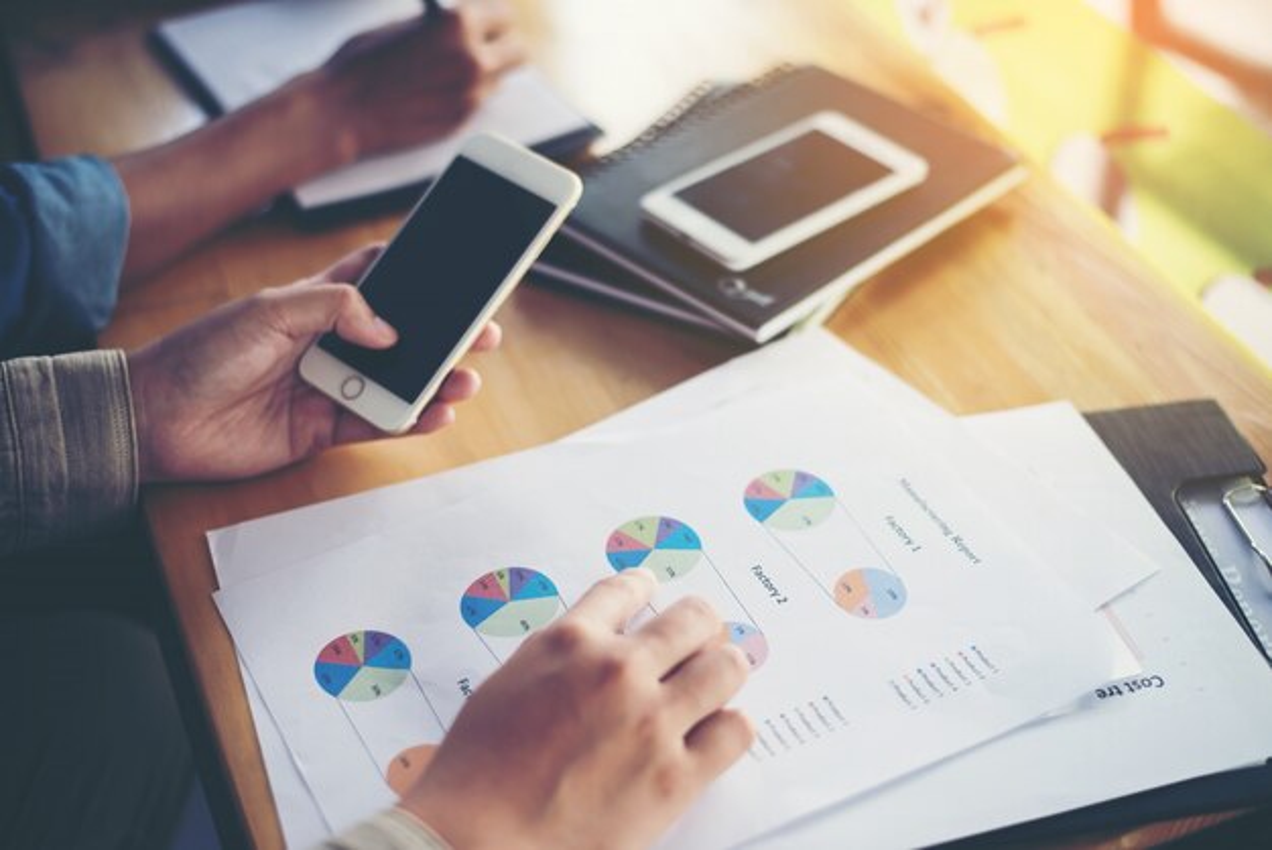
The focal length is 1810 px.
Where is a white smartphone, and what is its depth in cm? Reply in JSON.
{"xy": [446, 277], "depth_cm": 73.5}
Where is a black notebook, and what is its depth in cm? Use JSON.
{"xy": [811, 259], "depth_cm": 79.3}
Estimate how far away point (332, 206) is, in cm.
85.7
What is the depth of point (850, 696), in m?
0.635
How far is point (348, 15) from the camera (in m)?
1.009
